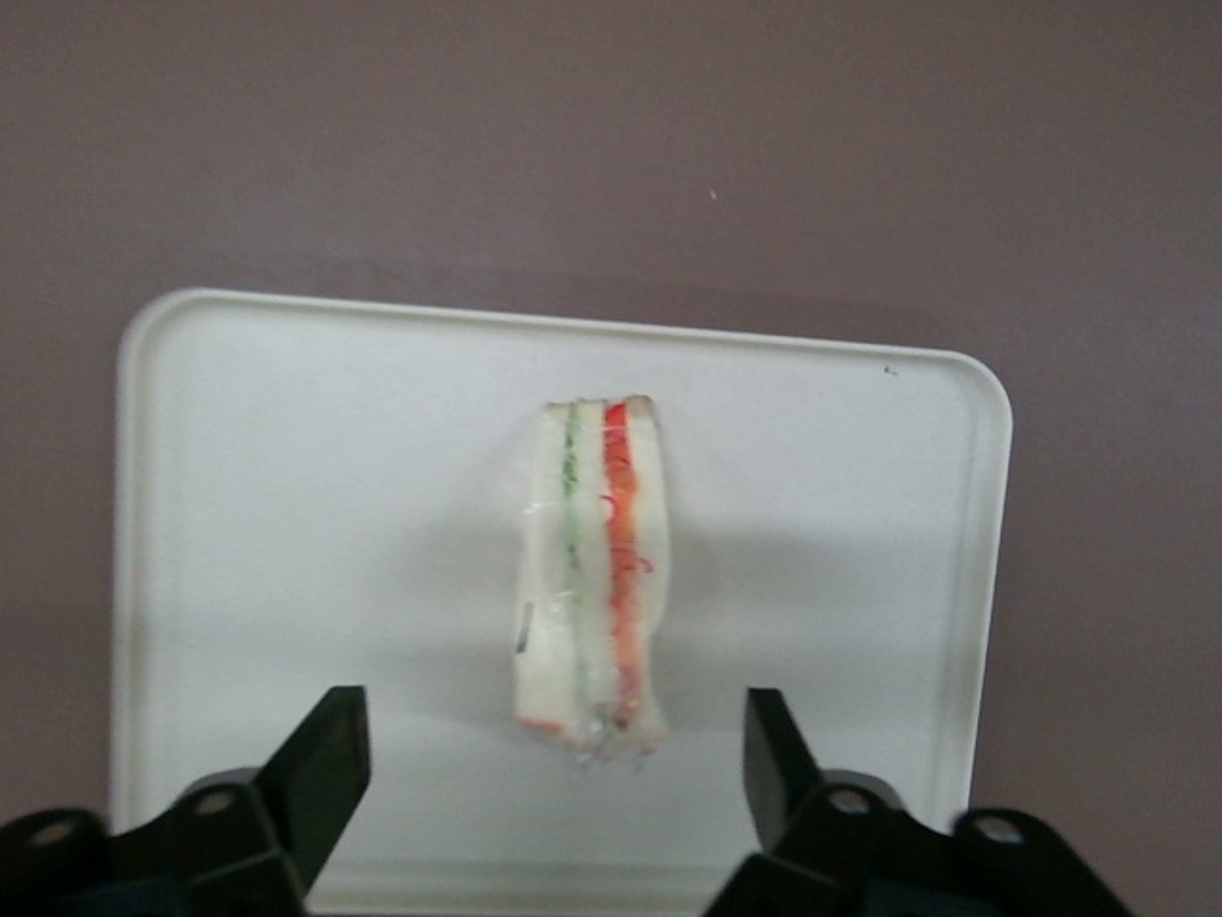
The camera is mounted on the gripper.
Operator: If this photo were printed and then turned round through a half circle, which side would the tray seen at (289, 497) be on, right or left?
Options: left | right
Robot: right
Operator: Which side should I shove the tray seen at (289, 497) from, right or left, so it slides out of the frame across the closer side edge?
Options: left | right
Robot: right
